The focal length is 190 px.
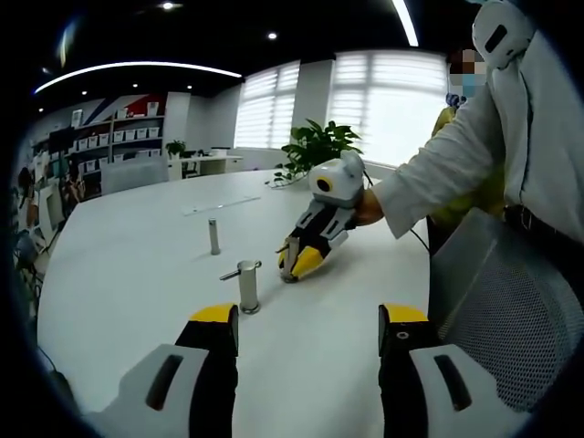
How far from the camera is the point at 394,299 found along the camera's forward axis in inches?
9.68

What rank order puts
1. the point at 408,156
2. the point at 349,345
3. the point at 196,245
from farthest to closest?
the point at 408,156, the point at 196,245, the point at 349,345

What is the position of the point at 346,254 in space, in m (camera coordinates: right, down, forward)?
(0.079, 0.061, 0.366)

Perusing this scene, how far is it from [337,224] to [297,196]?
498 millimetres

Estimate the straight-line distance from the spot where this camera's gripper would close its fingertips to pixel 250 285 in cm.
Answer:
10.0

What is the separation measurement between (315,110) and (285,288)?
9.735ft

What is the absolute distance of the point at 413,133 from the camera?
6.427ft

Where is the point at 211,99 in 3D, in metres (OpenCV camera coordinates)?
(-2.653, -3.438, 4.136)

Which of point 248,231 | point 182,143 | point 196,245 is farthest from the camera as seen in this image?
point 182,143

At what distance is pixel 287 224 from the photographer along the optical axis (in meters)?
0.471

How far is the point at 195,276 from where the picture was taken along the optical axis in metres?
0.243

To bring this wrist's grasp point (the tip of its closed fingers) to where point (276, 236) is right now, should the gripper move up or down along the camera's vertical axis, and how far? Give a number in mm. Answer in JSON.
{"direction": "up", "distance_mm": 28}

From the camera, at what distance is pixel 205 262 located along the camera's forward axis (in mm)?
281

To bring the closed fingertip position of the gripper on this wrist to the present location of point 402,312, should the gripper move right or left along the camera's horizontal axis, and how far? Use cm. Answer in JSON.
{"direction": "right", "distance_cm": 5.1}

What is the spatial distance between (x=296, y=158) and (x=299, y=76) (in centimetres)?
272.4

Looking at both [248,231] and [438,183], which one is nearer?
[438,183]

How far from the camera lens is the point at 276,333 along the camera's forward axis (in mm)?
181

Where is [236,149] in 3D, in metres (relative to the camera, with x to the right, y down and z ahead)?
(-1.547, -1.643, 3.917)

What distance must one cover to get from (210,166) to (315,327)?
3.801 meters

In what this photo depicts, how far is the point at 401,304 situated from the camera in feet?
0.774

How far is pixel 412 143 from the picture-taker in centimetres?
200.3

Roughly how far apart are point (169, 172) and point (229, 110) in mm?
2568

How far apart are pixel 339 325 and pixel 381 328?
0.408 feet

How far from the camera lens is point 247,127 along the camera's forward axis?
363.0 centimetres

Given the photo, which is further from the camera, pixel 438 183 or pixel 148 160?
pixel 148 160

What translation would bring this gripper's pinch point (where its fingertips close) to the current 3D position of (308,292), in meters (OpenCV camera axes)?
(0.001, 0.037, 0.137)

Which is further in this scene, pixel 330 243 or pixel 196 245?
pixel 196 245
